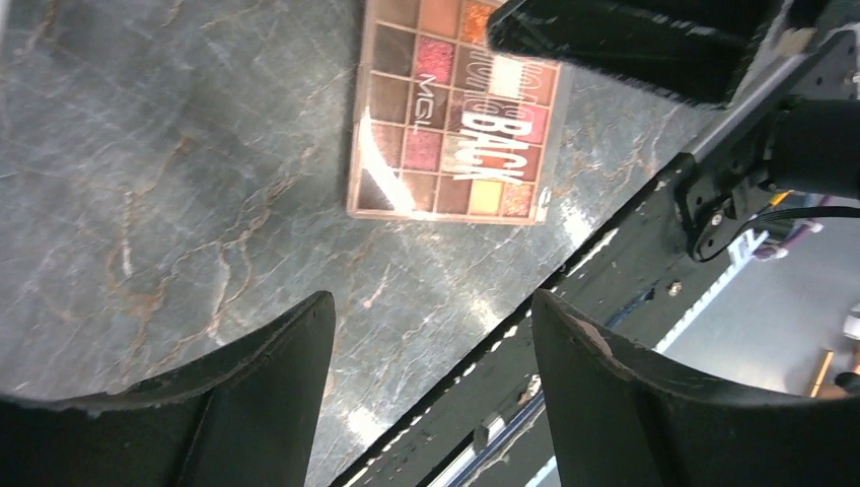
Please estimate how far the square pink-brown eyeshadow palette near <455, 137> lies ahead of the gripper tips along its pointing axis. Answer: roughly 9.2 cm
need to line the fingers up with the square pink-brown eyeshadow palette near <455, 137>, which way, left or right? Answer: right
